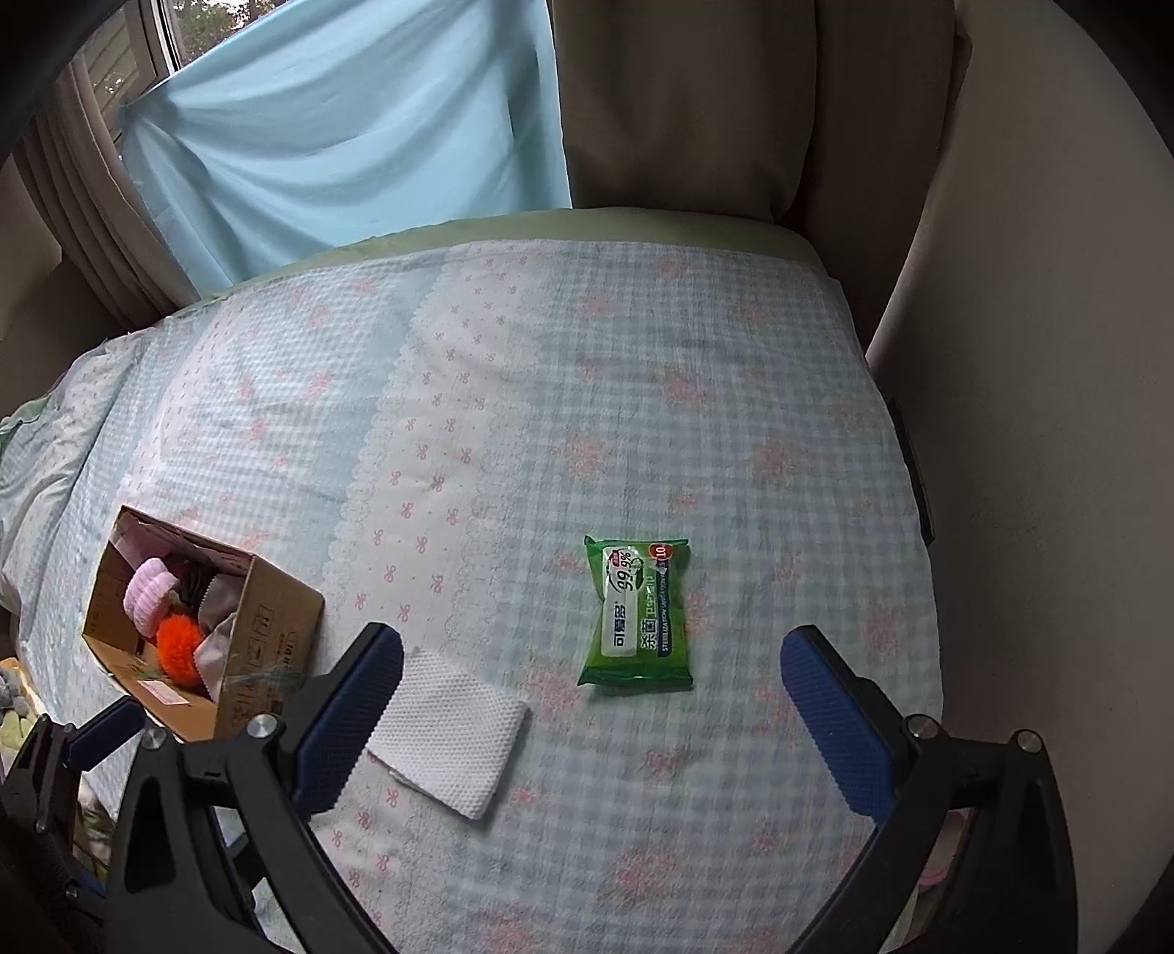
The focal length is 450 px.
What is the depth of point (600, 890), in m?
0.229
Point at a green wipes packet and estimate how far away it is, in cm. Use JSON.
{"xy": [637, 641], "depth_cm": 28.8}
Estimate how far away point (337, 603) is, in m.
0.359
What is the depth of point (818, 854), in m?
0.220
